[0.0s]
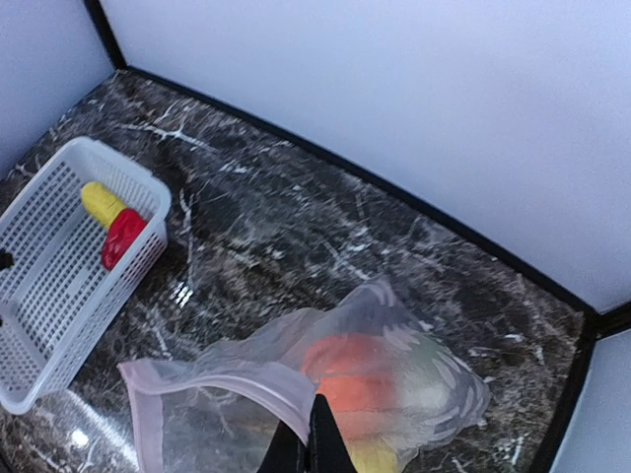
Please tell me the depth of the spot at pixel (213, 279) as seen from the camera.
0.435 metres
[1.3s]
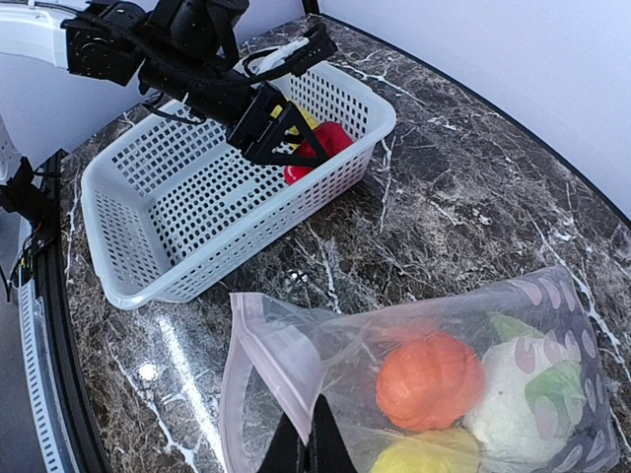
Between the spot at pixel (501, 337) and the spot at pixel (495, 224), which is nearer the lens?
the spot at pixel (501, 337)
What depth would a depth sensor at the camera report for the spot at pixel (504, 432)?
0.183 metres
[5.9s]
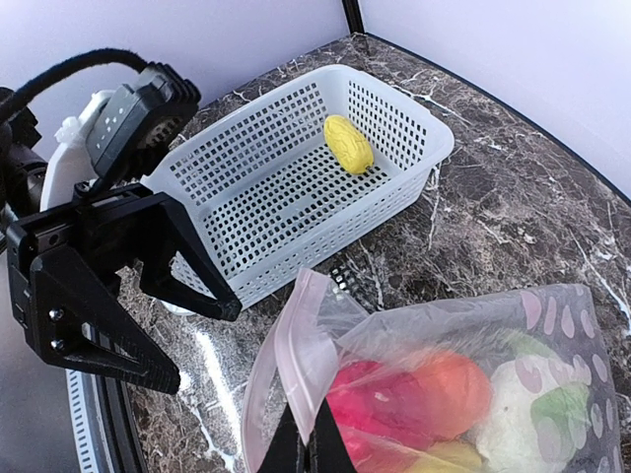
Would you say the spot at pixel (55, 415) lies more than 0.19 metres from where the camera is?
yes
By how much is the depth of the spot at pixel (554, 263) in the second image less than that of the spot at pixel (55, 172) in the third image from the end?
0.115 metres
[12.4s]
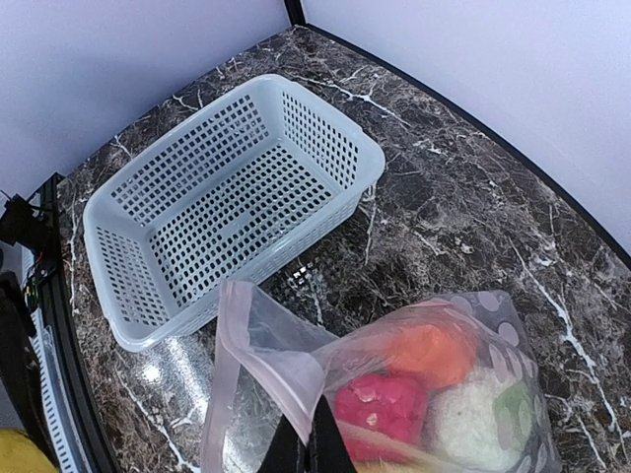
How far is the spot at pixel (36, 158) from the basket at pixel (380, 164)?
0.777 metres
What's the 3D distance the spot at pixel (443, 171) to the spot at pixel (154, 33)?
0.648 metres
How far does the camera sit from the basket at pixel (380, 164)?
0.334 metres
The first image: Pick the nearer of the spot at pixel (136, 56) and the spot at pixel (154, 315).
the spot at pixel (154, 315)
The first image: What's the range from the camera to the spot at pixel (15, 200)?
0.382 metres
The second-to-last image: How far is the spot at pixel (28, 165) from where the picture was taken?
0.155 metres
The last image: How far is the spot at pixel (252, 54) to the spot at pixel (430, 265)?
0.602 metres
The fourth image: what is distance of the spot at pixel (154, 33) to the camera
0.593 metres
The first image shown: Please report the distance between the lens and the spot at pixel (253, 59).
0.476 metres
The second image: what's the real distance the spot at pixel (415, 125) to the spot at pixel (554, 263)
0.266 metres
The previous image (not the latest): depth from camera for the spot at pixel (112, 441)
0.334 metres
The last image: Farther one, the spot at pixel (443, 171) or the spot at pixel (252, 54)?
the spot at pixel (252, 54)
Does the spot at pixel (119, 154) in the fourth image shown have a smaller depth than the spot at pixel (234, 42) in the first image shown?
no
